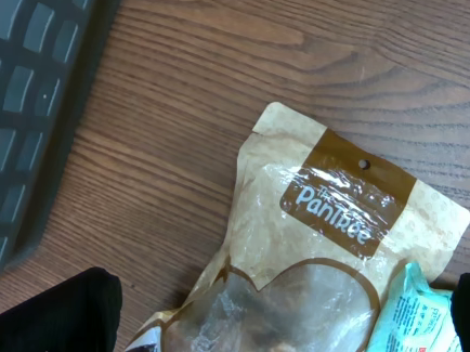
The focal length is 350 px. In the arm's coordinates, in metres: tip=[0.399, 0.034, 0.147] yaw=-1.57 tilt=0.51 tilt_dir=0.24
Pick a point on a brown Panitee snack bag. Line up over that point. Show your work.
Brown Panitee snack bag: at (336, 219)
Going straight down, the gripper lands at: (307, 226)
Gap right in the picture: about 0.018 m
Gap up in the picture: about 0.004 m
Picture right, in the arm's axes = (cos(yaw), sin(yaw)) = (cos(-1.57), sin(-1.57)) = (0.001, -1.000)
Picture up, in the arm's axes = (-sin(yaw), cos(yaw)) = (1.000, 0.001)
Move = gap right * picture right + gap up * picture up = 0.018 * (0.001, -1.000) + 0.004 * (1.000, 0.001) = (0.004, -0.018) m
Goal = tip + move = (0.399, 0.034) + (0.004, -0.018) = (0.403, 0.016) m
Length of the move = sqrt(0.004^2 + (-0.018)^2) = 0.018 m
Lined up before the move (within 0.02 m)? 0.018 < 0.02, so yes
